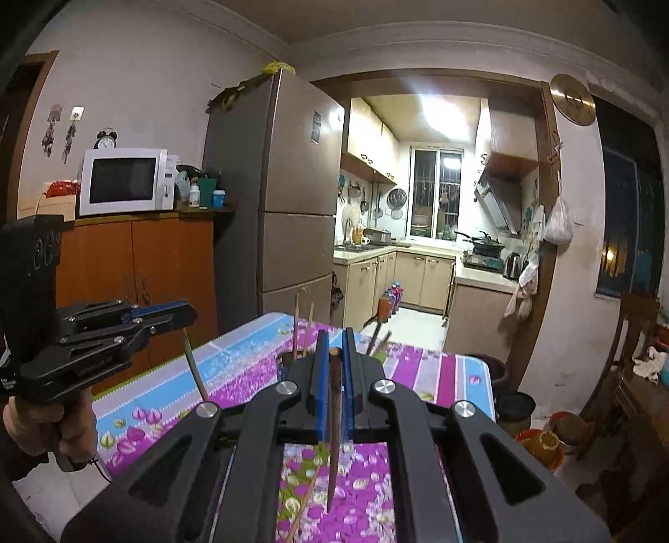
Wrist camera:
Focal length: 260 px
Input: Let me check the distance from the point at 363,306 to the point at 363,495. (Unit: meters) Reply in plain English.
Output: The real-world distance between the point at 363,306 and the point at 363,495 is approximately 2.12 m.
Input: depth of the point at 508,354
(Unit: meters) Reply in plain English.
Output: The camera sees the point at 508,354 at a depth of 1.47 m.
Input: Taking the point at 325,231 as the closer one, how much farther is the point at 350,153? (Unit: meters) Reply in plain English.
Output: The front-to-back separation from the point at 325,231 back to the point at 350,153 is 0.60 m.
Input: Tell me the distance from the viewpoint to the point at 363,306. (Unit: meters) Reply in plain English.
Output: The camera sees the point at 363,306 at a depth of 2.39 m.
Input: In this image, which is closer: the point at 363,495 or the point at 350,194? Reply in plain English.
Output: Comparing the point at 363,495 and the point at 350,194, the smaller distance from the camera belongs to the point at 363,495.
